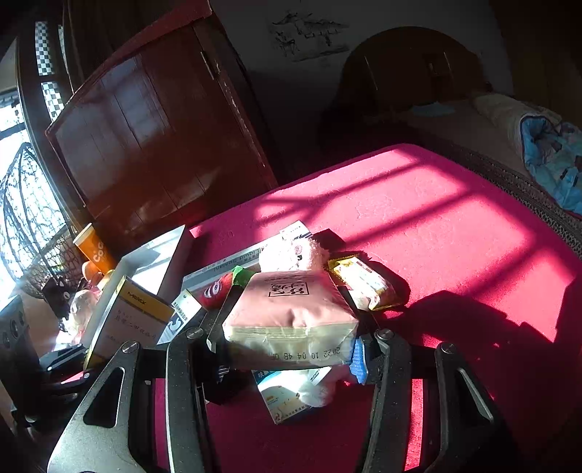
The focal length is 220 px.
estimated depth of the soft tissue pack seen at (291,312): 0.087 meters
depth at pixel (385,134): 1.202 meters
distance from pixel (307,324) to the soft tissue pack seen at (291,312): 0.010 meters
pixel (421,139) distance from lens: 1.074 meters
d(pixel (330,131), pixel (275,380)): 1.697 meters
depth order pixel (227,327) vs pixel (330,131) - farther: Pixel (330,131)
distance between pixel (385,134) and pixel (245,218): 1.180 meters
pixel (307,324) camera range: 0.080 meters
